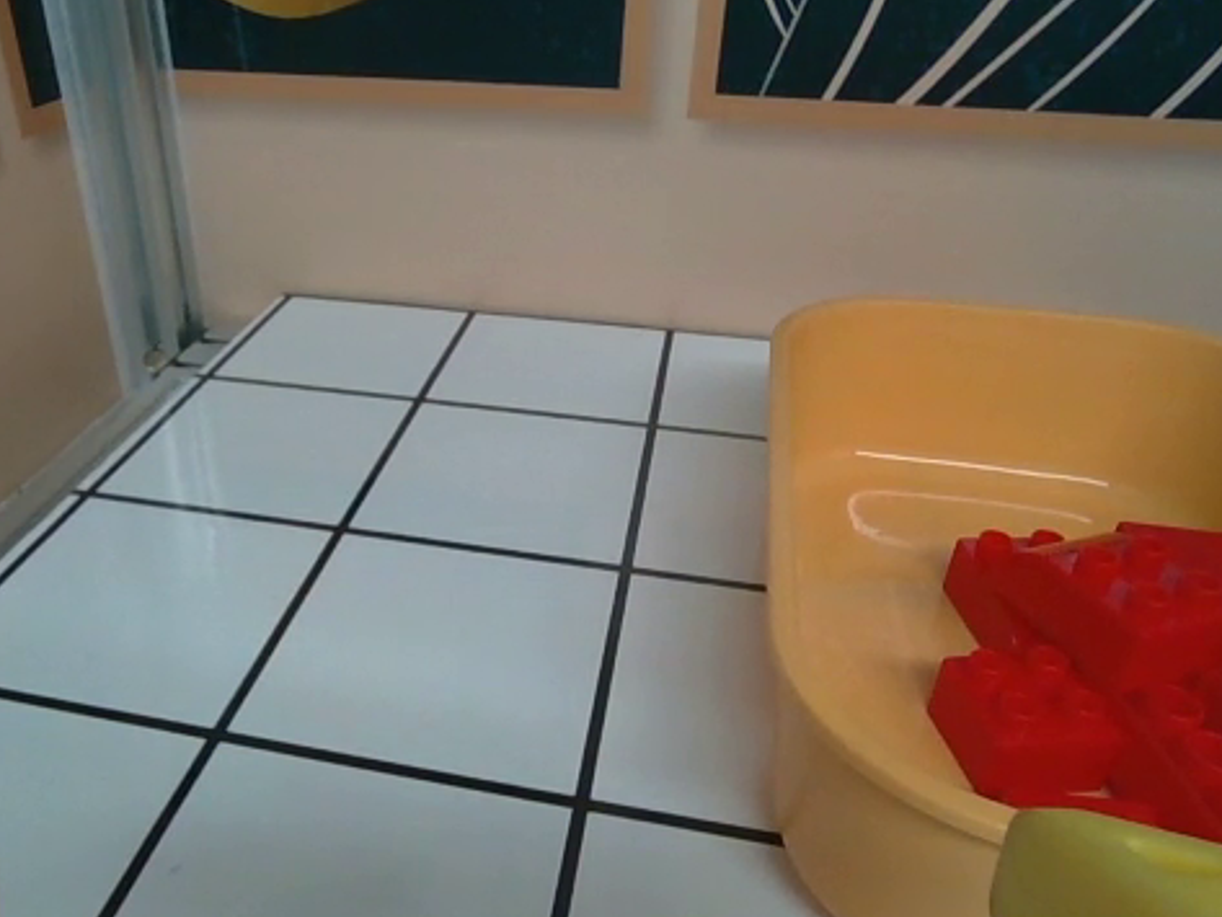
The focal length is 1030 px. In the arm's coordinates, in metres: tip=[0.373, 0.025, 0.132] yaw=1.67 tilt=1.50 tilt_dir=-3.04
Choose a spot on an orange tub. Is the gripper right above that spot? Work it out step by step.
Orange tub: at (931, 422)
Spot straight below the gripper: below the picture
Offset right in the picture ≈ 0.164 m
Offset up in the picture ≈ 0.272 m
Picture right, in the arm's axes = (cos(yaw), sin(yaw)) = (cos(1.67), sin(1.67)) = (-0.099, 0.995)
Picture up, in the arm's axes = (-sin(yaw), cos(yaw)) = (-0.995, -0.099)
Move = offset right × picture right + offset up × picture up = 0.164 × (-0.099, 0.995) + 0.272 × (-0.995, -0.099) = (-0.287, 0.136) m
New position = tip + move = (0.373, 0.025) + (-0.287, 0.136) = (0.086, 0.161) m
Distance to move = √((-0.287)² + 0.136²) = 0.318 m
Lined up (within 0.02 m)? 0.318 ≥ 0.02, so no
